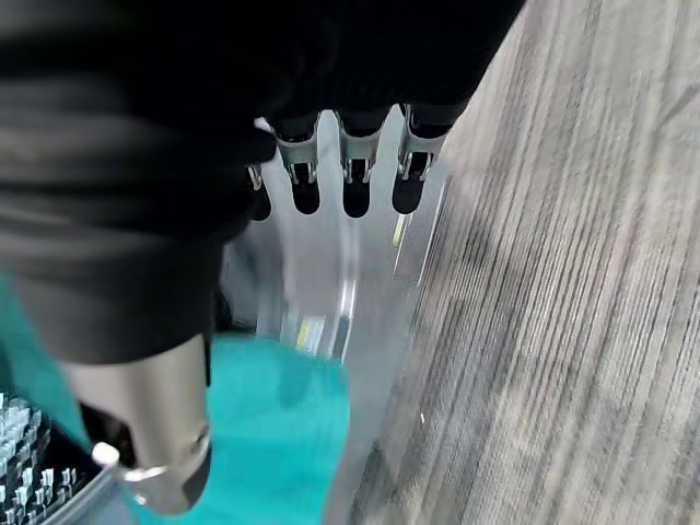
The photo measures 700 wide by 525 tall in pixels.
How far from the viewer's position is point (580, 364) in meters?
0.340

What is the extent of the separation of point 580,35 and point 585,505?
47.9 centimetres

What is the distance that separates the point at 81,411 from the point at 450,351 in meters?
0.386

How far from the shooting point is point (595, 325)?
337 mm

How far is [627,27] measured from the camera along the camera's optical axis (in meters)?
0.347

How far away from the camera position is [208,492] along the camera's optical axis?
180mm

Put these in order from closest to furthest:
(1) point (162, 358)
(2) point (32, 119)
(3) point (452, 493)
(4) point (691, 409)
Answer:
1. (2) point (32, 119)
2. (1) point (162, 358)
3. (4) point (691, 409)
4. (3) point (452, 493)

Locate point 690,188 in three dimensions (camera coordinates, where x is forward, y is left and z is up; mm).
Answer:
(311, -326, 82)

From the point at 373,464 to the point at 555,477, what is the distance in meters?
0.196

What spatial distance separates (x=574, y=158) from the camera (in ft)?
1.180

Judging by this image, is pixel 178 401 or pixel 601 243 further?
pixel 601 243

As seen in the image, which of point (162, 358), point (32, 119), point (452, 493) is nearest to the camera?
point (32, 119)

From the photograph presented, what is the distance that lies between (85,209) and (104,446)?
0.050 metres

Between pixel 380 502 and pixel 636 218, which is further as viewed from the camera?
pixel 380 502

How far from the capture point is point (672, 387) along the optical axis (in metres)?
0.304

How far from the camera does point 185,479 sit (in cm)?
7.9

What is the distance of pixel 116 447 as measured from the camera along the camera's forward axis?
0.069 m

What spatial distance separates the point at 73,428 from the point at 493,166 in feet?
1.431

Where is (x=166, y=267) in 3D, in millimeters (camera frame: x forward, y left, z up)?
(58, 28, 2)

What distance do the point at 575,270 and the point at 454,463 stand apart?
0.244 meters

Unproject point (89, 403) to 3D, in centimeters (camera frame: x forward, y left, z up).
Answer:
(6.4, 4.5, -2.3)

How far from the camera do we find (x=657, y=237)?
32.0cm
